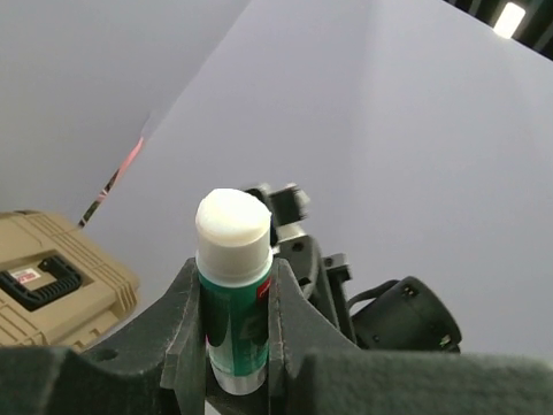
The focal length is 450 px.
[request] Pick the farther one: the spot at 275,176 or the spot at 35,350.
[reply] The spot at 275,176
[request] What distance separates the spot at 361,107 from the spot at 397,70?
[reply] 9.0cm
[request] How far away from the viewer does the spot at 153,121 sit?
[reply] 95.0cm
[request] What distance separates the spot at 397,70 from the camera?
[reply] 82.5cm
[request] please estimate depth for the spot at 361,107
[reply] 83.8cm
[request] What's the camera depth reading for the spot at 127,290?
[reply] 71.7cm
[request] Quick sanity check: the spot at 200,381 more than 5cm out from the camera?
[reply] Yep
